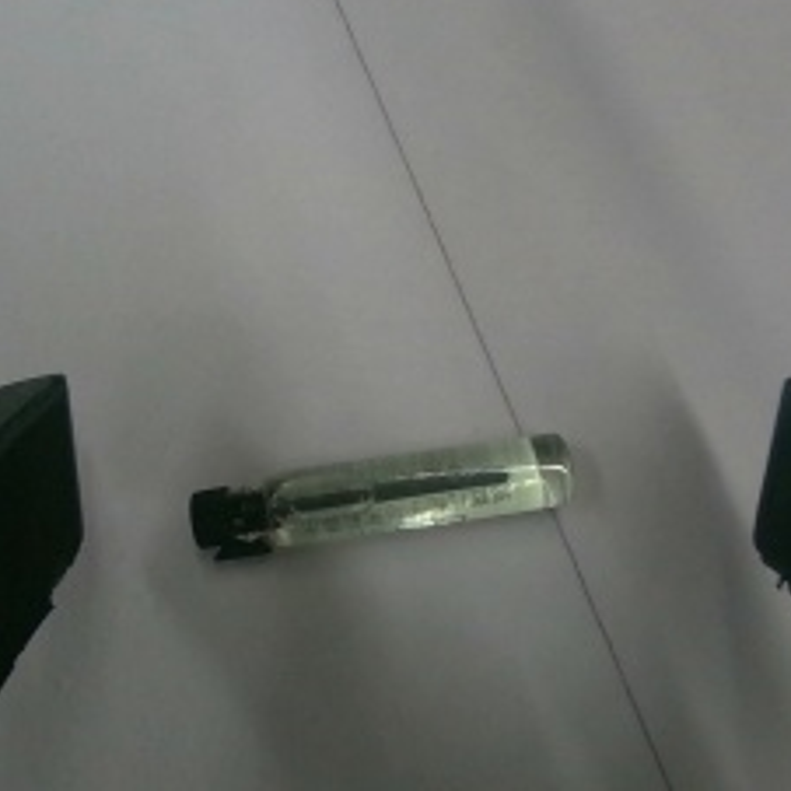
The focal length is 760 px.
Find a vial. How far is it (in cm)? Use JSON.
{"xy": [453, 484], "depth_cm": 10.5}
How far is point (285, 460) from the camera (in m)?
0.114
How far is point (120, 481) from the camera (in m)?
0.114
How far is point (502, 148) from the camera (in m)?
0.124
